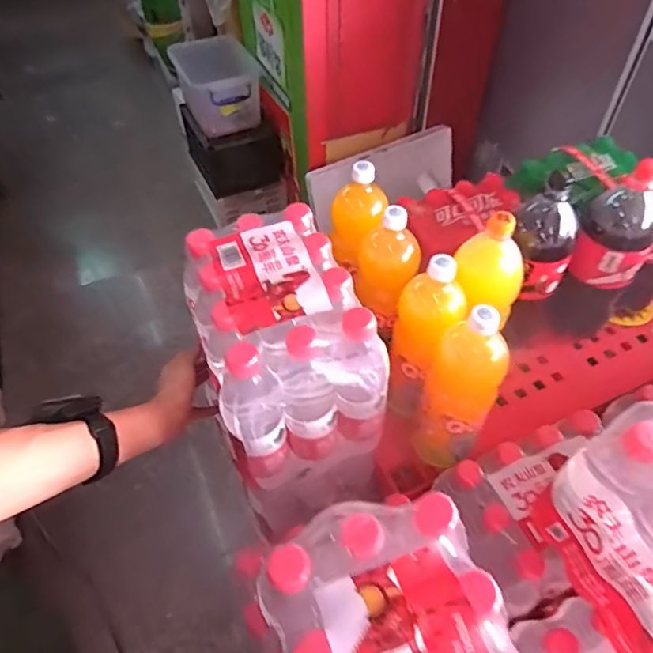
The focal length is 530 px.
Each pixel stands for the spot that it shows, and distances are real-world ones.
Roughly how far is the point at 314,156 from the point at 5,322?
1.191 meters

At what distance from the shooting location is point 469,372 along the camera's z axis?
61.4cm

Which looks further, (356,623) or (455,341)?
(455,341)

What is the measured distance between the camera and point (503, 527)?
0.617 meters

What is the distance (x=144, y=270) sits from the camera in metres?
2.220

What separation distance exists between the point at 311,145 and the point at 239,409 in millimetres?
1409

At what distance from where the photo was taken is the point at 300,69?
168.4 centimetres

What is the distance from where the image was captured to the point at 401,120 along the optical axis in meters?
1.852

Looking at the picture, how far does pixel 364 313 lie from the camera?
20.63 inches

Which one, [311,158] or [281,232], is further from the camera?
[311,158]

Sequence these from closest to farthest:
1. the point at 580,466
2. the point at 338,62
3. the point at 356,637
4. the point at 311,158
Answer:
the point at 356,637
the point at 580,466
the point at 338,62
the point at 311,158

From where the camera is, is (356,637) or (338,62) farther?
(338,62)

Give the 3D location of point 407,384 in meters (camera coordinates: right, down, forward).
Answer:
(0.116, 0.083, 0.762)

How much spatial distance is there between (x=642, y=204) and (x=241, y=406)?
2.094 ft

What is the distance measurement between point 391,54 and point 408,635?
5.572ft

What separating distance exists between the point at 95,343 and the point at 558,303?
149.7 cm

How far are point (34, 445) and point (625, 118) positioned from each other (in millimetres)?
1577

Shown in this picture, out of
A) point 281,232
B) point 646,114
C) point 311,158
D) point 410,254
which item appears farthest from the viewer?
point 311,158

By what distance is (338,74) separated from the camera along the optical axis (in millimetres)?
1642

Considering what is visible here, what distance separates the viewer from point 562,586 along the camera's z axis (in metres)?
0.647

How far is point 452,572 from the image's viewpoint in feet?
1.247

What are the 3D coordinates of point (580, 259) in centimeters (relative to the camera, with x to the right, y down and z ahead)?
(38.3, -10.1, 80.3)

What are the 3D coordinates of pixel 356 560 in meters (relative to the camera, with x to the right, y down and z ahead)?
(0.022, 0.172, 0.391)
